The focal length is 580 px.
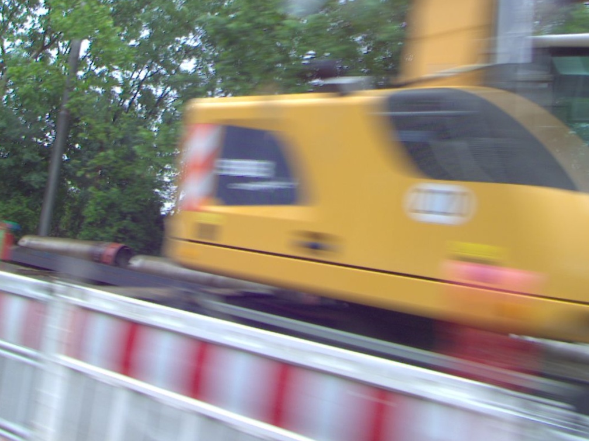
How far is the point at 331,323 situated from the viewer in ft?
13.3

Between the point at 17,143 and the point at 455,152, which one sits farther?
the point at 17,143

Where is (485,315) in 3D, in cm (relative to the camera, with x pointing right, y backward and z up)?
(85, -277, -41)

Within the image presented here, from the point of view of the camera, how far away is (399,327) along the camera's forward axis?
373cm

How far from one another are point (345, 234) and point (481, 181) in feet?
2.31

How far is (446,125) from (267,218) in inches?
43.0

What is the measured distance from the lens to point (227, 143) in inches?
142

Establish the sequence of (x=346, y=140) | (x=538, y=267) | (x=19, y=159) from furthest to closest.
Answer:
(x=19, y=159) → (x=346, y=140) → (x=538, y=267)

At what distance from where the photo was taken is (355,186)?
3164 millimetres

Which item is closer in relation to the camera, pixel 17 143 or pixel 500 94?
pixel 500 94

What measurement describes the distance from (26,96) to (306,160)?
14.8m

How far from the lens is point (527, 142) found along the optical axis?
2981mm

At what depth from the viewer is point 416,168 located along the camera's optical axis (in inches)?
124

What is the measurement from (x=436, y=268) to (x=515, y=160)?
0.59 m

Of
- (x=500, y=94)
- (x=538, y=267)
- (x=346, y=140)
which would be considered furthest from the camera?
(x=500, y=94)

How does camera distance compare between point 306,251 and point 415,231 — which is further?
point 306,251

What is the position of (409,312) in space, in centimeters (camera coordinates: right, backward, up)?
(56, -297, -44)

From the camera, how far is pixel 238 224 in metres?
3.54

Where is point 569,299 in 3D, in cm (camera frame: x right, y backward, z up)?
(117, -270, -33)

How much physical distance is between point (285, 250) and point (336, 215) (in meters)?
0.36

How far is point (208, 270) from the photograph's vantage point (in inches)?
142

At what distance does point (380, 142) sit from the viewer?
3.12 m

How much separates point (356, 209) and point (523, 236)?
80cm
